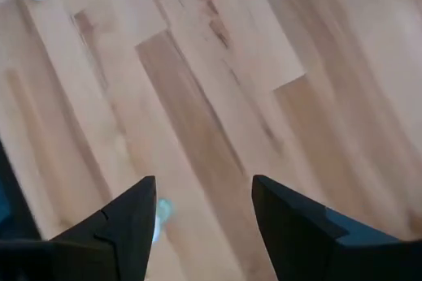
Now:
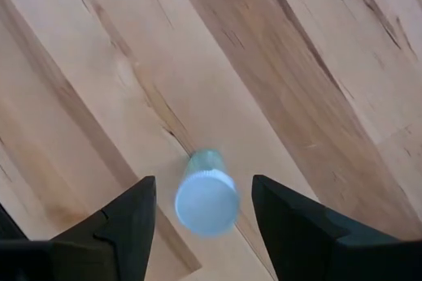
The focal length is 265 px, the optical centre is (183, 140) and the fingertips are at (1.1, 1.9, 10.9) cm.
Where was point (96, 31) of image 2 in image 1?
[109, 118]
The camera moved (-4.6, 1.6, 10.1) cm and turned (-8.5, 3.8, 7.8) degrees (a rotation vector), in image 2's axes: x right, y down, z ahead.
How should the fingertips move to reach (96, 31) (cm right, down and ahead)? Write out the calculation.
Same point in image 1: (109, 118)
Lens distortion: small
Corrected for the turn = (109, 118) rotated by (8.5, -3.8, -7.8) degrees = (83, 89)
Parallax in y = 89 - 31 = 58 px
Pixels from centre = 89 - 140 = -51 px
Depth = (focal length * move down - pixels from centre * move ahead) / parallax = (265 * 1.6 - (-51) * 10.1) / 58 = (424 - (-515.1)) / 58 = 939.1 / 58 = 16.2 cm
Right of the camera ~ -5.4 cm
Down from the camera ~ -6.8 cm
Offset = (right, down, depth) - fingertips = (-5.4, -6.8, 16.2) - (1.1, 1.9, 10.9) = (-6.5, -8.7, 5.3) cm
Between the fingers? no
